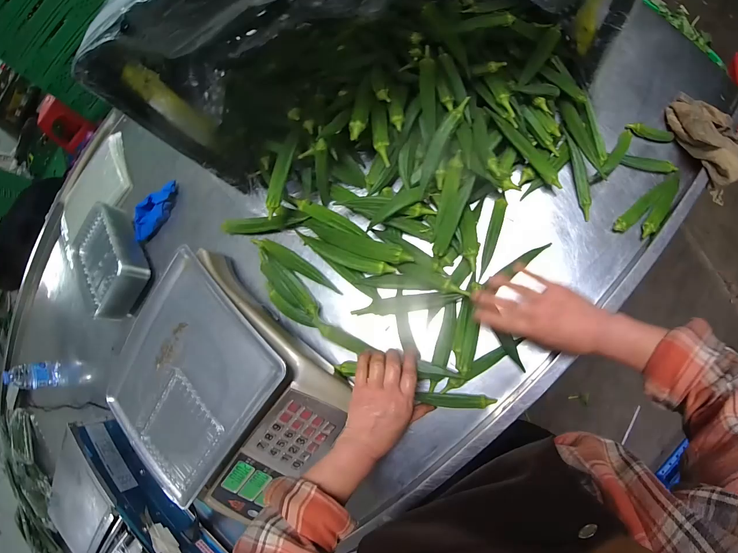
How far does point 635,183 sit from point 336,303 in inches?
19.51

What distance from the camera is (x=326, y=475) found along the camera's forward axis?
1.122 feet

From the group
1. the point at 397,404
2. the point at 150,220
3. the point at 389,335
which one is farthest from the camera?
the point at 150,220

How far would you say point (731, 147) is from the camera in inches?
12.53

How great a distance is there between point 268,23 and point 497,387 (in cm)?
70.8

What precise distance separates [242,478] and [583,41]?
2.743 feet

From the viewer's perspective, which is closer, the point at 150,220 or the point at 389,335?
the point at 389,335

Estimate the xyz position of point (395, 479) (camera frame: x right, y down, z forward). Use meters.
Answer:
(0.027, 0.293, 0.459)

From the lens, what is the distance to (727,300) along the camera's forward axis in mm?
939

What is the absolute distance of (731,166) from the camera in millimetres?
323

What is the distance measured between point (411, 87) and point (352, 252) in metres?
0.248

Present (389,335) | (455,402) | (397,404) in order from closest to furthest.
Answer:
(397,404), (455,402), (389,335)

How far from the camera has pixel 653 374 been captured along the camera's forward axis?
0.269 meters

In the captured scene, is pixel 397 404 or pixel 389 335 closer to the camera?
pixel 397 404

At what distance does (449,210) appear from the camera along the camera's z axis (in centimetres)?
45.0

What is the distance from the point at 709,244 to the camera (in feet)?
3.134

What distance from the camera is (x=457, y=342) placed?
448mm

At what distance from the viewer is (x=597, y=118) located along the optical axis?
435 mm

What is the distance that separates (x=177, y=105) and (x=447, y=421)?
21.57 inches

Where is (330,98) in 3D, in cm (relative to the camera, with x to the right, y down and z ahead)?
(-6.5, -25.4, 47.1)

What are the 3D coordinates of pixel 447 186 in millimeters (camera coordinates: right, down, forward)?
(99, -116, 444)

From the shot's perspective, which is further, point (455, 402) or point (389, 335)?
point (389, 335)

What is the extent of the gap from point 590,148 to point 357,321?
1.398ft
